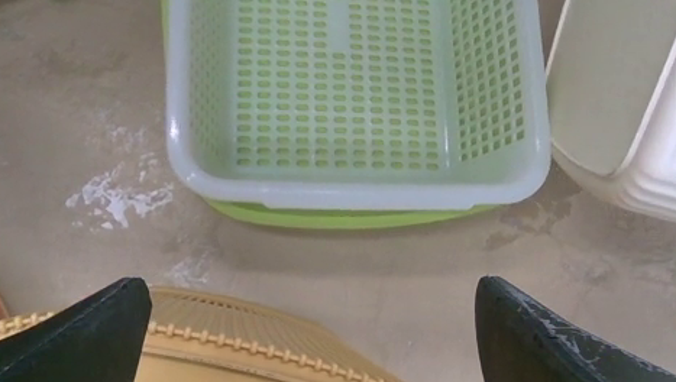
The spot at pixel [148, 9] is at a depth of 21 inches.
The spot at pixel [488, 16] appears at a camera distance of 20 inches.
The additional distance from the camera to the spot at pixel [113, 232], beyond the spot at pixel [601, 106], is 5 inches.
The range from the camera to the spot at pixel [110, 277] is 19 inches.
The spot at pixel [624, 178] is more remote from the camera than the spot at pixel [284, 376] by 5 inches.
